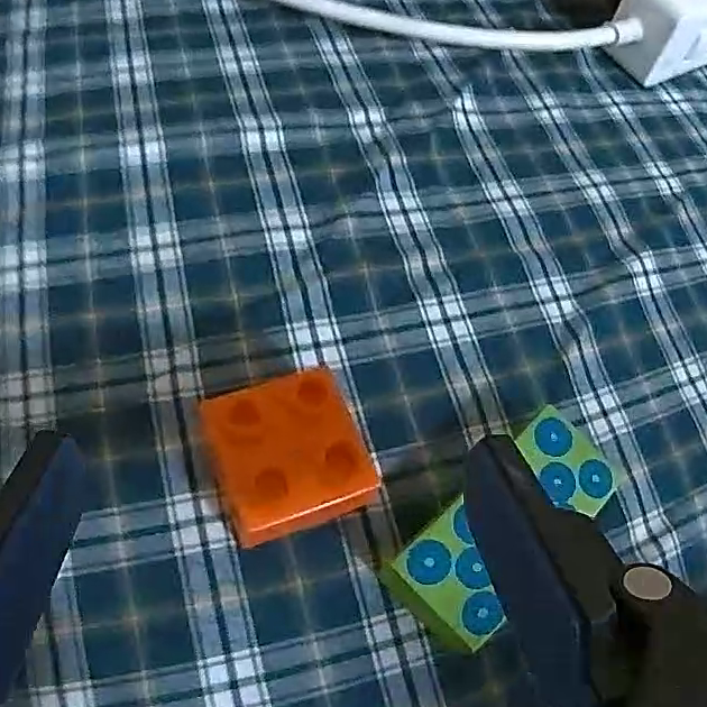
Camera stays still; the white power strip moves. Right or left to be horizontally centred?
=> left
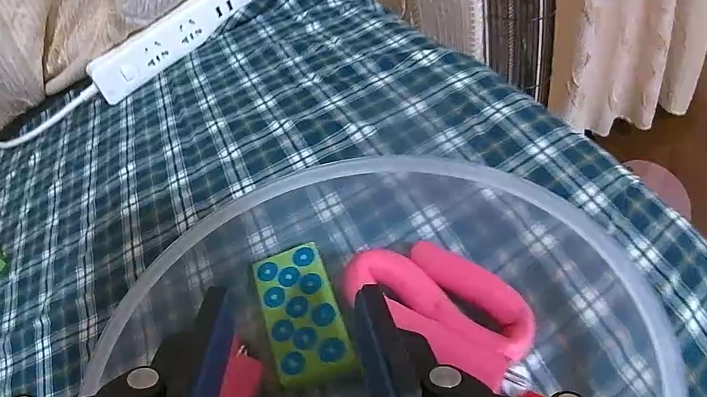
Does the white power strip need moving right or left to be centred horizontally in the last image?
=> right
